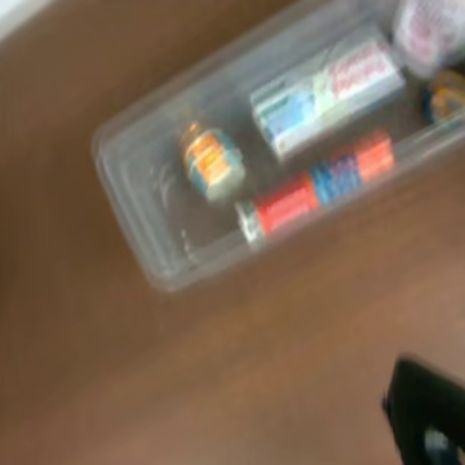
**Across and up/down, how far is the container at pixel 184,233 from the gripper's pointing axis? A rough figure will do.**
1 centimetre left; 11 centimetres down

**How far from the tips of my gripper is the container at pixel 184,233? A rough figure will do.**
around 32 centimetres

